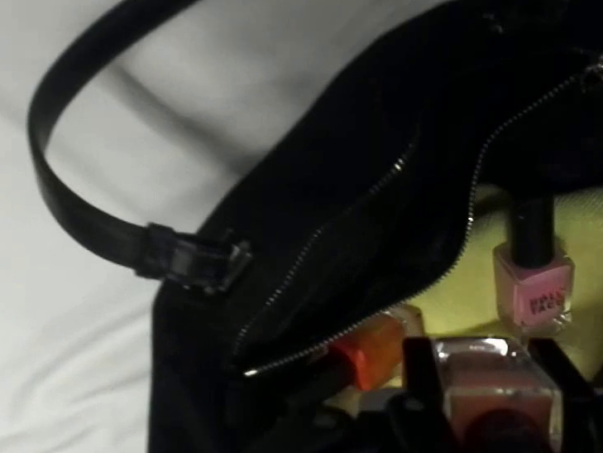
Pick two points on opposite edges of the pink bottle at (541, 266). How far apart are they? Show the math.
Actual span ~ 3.3 cm
Opposite edges: (495, 269), (574, 265)
Apparent span = sqrt((574 - 495)**2 + (269 - 265)**2) = 79 px
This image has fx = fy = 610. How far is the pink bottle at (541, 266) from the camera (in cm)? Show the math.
Distance from the camera = focal length * actual span / apparent span = 610 * 3.3 / 79 = 25.5 cm
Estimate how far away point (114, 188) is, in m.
0.292
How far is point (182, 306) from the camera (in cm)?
20.6
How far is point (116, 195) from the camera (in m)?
0.294
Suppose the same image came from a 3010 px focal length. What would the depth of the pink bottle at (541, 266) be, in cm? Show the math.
Distance from the camera = focal length * actual span / apparent span = 3010 * 3.3 / 79 = 125.7 cm
